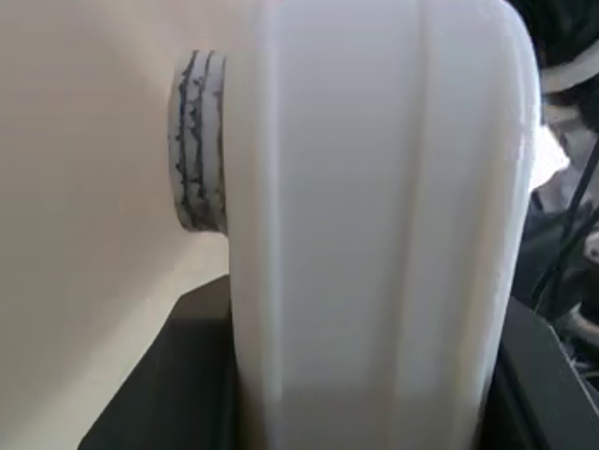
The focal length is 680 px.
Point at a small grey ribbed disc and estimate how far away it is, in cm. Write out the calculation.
Position in the image: (195, 140)
Opposite edges: (196, 50), (198, 231)
Apparent size = √((198 − 196)² + (231 − 50)²) = 181 px
Actual size ≈ 1.8 cm
Distance from the camera = focal length × actual size ÷ apparent size = 680 × 1.8 ÷ 181 = 6.8 cm
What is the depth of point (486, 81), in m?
0.056
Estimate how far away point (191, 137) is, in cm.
6.4
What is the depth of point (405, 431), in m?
0.063
